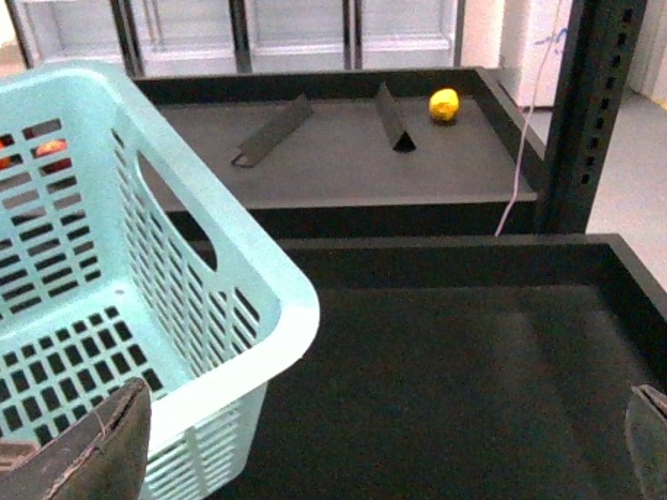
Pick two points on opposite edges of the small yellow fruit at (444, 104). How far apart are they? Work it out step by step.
True span ≈ 8.2 cm
Opposite edges: (444, 88), (444, 125)
Span in the image = 125 − 88 = 37 px
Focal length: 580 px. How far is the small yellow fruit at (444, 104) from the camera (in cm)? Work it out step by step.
Depth = focal length × true span / span in the image = 580 × 8.2 / 37 = 128.5 cm
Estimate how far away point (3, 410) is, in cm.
43.2
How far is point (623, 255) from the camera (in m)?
0.754
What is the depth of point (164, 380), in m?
0.449
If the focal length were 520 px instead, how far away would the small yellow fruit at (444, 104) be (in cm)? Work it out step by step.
Depth = focal length × true span / span in the image = 520 × 8.2 / 37 = 115.2 cm
